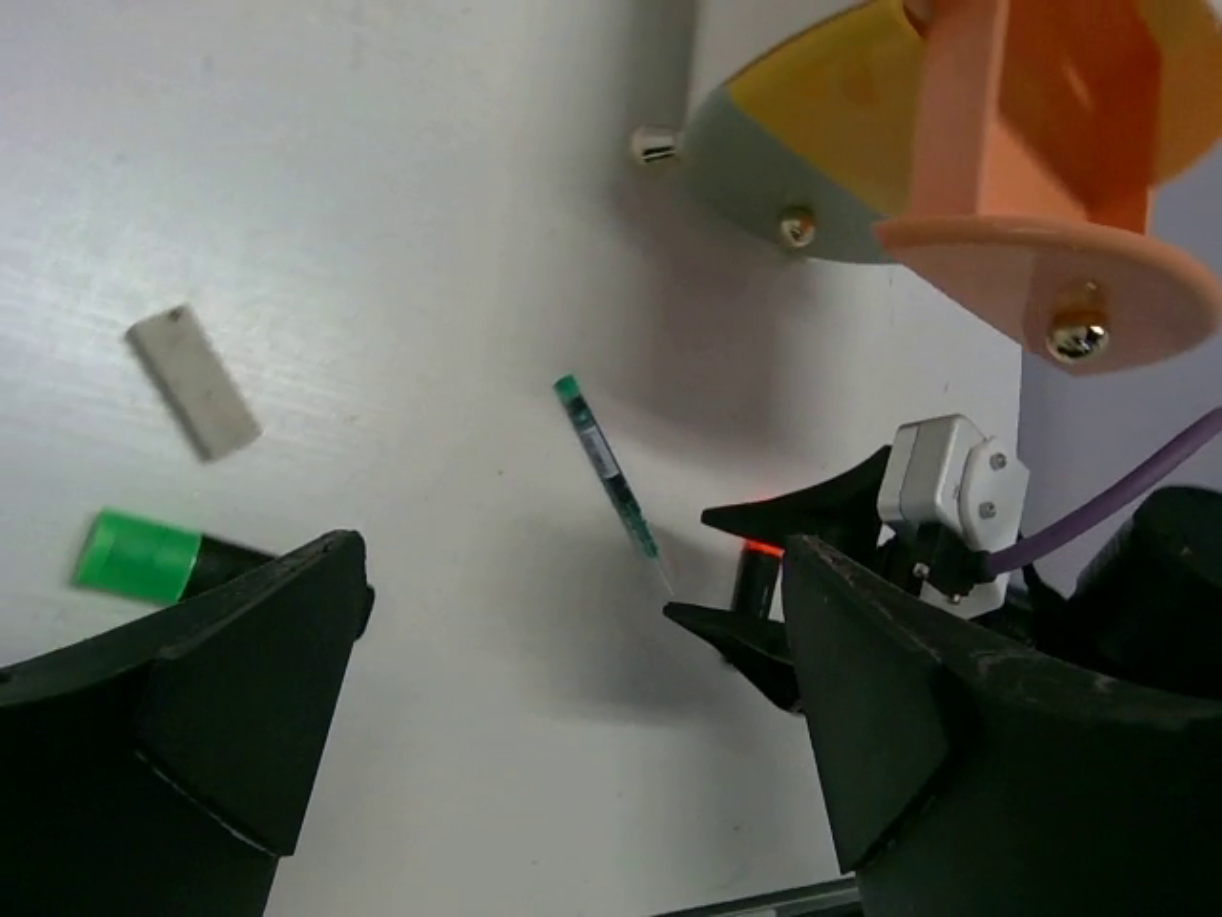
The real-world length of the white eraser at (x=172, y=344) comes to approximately 54 mm.
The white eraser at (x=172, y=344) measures 22 mm across.
